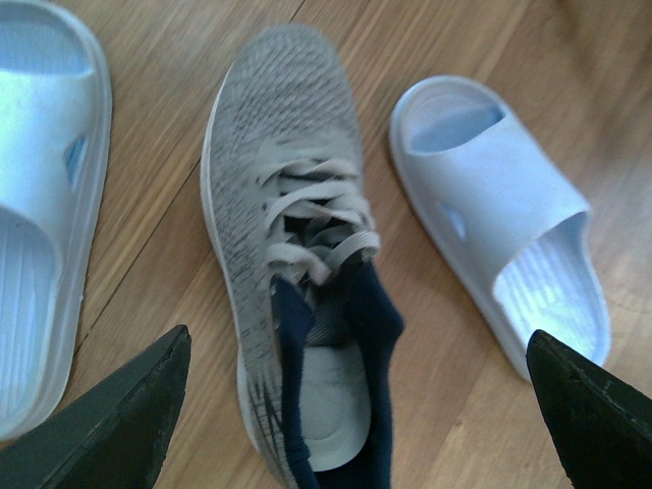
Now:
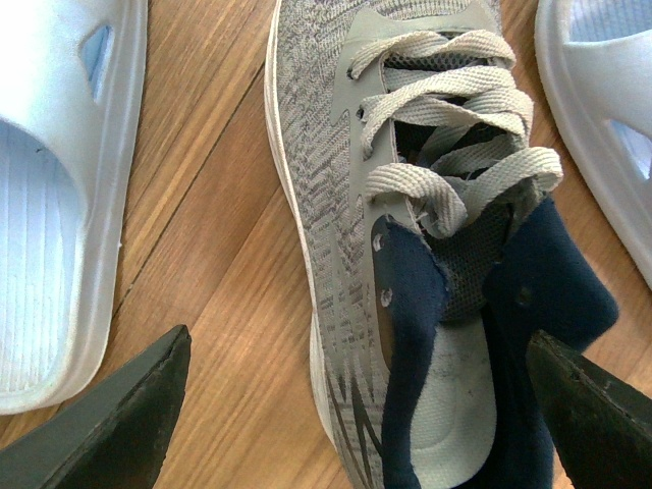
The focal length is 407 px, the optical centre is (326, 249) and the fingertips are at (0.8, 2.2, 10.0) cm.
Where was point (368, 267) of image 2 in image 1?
[268, 306]
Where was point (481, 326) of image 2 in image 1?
[357, 346]
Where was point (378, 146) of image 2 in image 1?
[273, 230]
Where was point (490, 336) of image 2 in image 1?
[363, 353]
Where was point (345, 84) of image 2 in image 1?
[255, 187]
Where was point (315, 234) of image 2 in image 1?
[237, 285]
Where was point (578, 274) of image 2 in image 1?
[383, 304]
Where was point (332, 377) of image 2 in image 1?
[251, 386]
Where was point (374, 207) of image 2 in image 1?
[271, 268]
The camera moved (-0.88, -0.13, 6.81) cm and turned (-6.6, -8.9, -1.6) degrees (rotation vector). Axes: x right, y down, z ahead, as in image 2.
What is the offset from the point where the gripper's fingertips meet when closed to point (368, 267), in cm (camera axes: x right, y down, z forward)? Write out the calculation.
Match in image 1: (268, 306)
Lens distortion: small
With the camera's turn undone = (268, 306) rotated by (6.6, 8.9, 1.6) degrees = (331, 258)
Disparity in x = 331 - 368 = -37 px
Pixels from centre = 331 - 326 = 5 px
Depth = (focal length * move right - pixels from centre * move ahead) / disparity = (407 * (-0.88) - 5 * 6.81) / (-37) = (-358.16 - 34.05) / (-37) = -392.21 / (-37) = 10.6 cm
Right of the camera = (x - centre x) * depth / focal length = (368 - 326) * 10.6 / 407 = 1.1 cm
Down from the camera = (y - centre y) * depth / focal length = (267 - 249) * 10.6 / 407 = 0.5 cm
Offset = (right, down, depth) - fingertips = (1.1, 0.5, 10.6) - (0.8, 2.2, 10.0) = (0.3, -1.7, 0.6) cm
Between the fingers? maybe
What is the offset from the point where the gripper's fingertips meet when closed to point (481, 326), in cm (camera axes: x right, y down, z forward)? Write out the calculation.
Match in image 1: (357, 346)
Lens distortion: small
With the camera's turn undone = (357, 346) rotated by (6.6, 8.9, 1.6) degrees = (418, 301)
Disparity in x = 418 - 481 = -63 px
Pixels from centre = 418 - 326 = 92 px
Depth = (focal length * move right - pixels from centre * move ahead) / disparity = (407 * (-0.88) - 92 * 6.81) / (-63) = (-358.16 - 626.52) / (-63) = -984.68 / (-63) = 15.6 cm
Right of the camera = (x - centre x) * depth / focal length = (481 - 326) * 15.6 / 407 = 5.9 cm
Down from the camera = (y - centre y) * depth / focal length = (326 - 249) * 15.6 / 407 = 3.0 cm
Offset = (right, down, depth) - fingertips = (5.9, 3.0, 15.6) - (0.8, 2.2, 10.0) = (5.1, 0.8, 5.6) cm
Between the fingers? no
